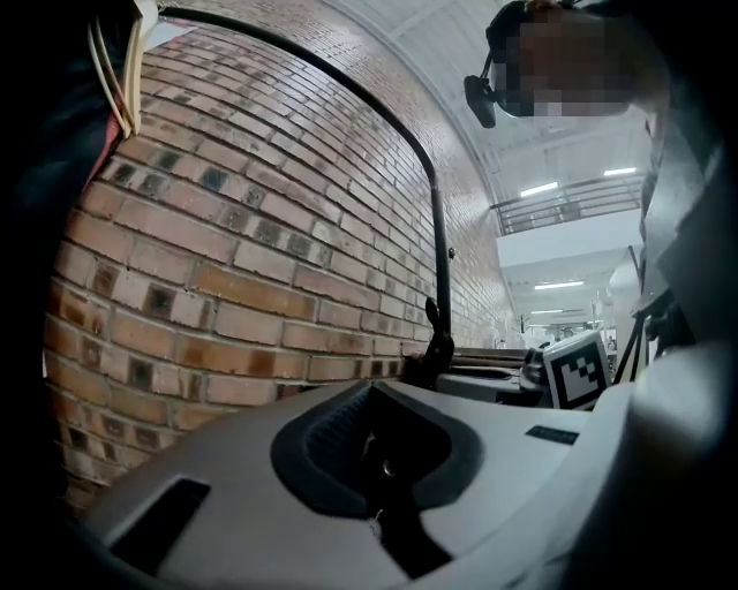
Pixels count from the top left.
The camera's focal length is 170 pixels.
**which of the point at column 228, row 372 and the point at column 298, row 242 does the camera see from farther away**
The point at column 298, row 242 is farther.

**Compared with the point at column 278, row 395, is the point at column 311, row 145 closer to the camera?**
nope

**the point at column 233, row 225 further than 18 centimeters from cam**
yep

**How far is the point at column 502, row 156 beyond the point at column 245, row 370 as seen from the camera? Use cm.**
About 308.4 centimeters further away.

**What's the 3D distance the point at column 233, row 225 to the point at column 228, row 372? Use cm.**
My estimate is 27.0 centimeters.

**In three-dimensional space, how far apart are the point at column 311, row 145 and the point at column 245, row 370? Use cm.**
They're about 57.7 centimeters apart.

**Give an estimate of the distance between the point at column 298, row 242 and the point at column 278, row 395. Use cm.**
Roughly 32.3 centimeters.

